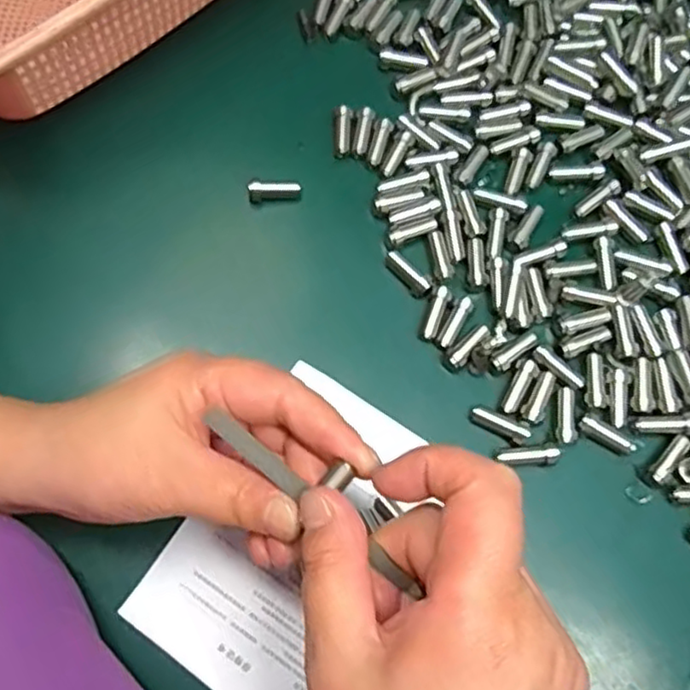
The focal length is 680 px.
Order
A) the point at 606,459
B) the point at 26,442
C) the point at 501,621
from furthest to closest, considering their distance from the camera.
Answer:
the point at 606,459 → the point at 26,442 → the point at 501,621

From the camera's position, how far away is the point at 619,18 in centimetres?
39.7

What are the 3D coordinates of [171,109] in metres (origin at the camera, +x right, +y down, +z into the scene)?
(-0.096, -0.130, 0.364)

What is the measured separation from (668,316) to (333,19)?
0.792ft

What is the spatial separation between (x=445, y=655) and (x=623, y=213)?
25.8cm

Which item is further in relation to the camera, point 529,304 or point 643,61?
point 643,61

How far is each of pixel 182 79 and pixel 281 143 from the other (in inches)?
2.79

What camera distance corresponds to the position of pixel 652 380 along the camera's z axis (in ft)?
1.095

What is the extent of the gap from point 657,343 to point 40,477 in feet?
0.927

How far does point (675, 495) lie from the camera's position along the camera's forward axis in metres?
0.322

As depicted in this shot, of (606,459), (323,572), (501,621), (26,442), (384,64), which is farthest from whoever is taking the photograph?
(384,64)

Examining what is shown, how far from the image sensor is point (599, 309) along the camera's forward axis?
0.345 metres

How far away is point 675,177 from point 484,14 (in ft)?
0.457

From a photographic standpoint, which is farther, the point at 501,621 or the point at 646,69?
the point at 646,69

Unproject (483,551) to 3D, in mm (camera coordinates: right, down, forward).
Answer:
(38, 57, 193)

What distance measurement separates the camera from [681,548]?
31.9cm

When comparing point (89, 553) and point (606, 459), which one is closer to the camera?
point (89, 553)

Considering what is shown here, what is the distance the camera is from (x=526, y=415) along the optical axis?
0.324 meters

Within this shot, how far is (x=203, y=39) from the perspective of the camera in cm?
38.5

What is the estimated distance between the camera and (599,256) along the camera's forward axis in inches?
13.87

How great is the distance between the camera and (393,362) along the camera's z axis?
13.44 inches

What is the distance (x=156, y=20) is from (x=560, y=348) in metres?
0.270

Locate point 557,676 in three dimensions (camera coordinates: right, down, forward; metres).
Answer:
(0.059, 0.093, 0.198)
